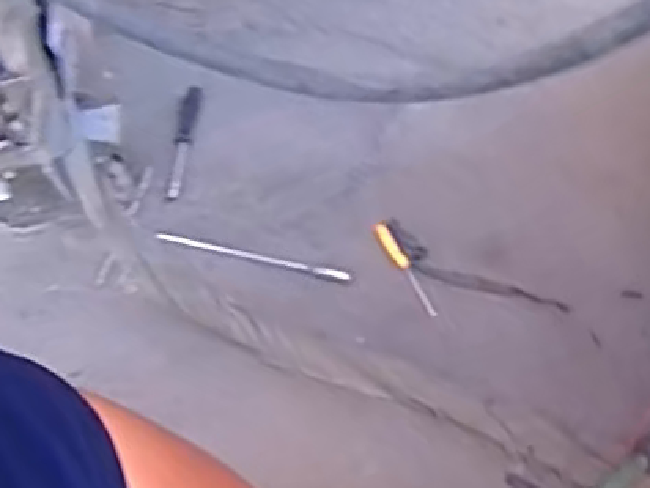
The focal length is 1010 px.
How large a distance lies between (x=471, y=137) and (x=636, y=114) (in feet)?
0.614

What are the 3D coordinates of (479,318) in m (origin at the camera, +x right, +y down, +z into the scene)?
(0.168, 0.082, 1.123)

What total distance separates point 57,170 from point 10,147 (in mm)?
183

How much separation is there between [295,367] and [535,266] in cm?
29.4

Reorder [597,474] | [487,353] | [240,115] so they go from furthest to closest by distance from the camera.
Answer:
[240,115]
[487,353]
[597,474]

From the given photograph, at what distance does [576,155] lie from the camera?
46.16 inches

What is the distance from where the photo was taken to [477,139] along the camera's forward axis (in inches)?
46.58

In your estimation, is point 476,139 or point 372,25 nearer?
point 476,139

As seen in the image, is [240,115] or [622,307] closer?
[622,307]

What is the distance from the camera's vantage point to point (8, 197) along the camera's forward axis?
47.71 inches

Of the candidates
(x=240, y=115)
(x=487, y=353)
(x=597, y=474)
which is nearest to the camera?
(x=597, y=474)

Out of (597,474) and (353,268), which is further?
(353,268)

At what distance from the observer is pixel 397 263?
1148mm

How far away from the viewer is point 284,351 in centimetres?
107.4

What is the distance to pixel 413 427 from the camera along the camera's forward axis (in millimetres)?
1044

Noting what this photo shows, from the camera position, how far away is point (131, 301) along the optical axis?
1133 millimetres

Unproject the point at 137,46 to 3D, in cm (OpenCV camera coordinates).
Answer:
(-24.7, -26.1, 131.6)

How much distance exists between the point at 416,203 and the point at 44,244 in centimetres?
43.8

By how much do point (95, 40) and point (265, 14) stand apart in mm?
235

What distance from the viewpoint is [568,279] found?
1.132 metres

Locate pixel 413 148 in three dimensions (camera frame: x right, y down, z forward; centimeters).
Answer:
(10.3, -11.2, 118.9)

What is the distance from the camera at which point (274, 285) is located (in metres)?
1.130

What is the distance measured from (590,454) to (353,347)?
254 mm
